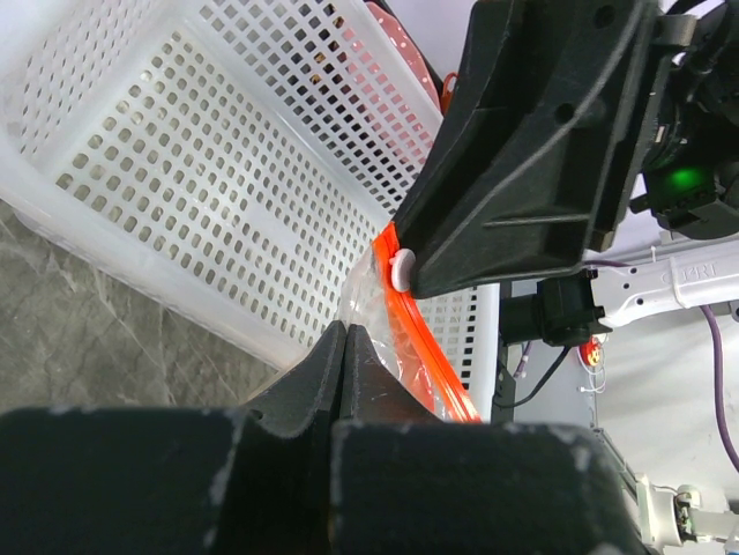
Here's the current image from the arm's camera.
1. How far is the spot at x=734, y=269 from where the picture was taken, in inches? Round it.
17 inches
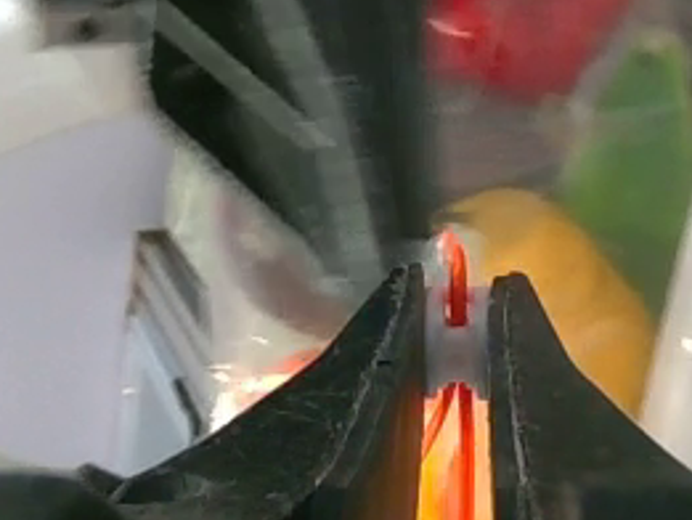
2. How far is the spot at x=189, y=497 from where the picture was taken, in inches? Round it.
3 inches
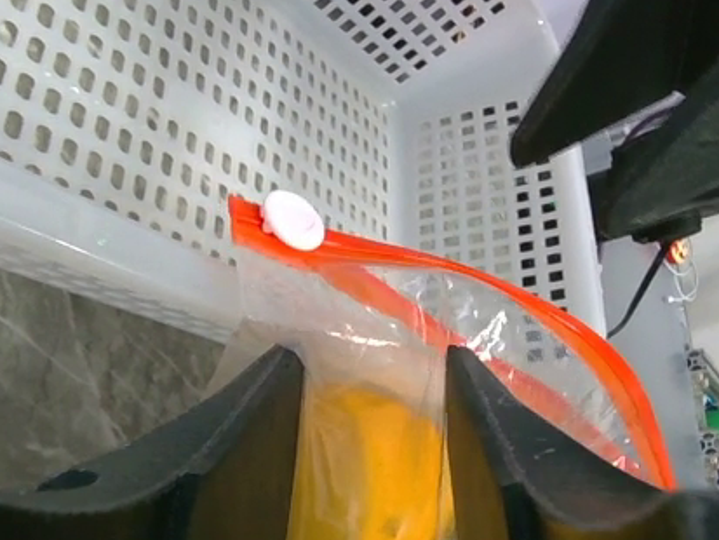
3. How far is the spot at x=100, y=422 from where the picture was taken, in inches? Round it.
9 inches
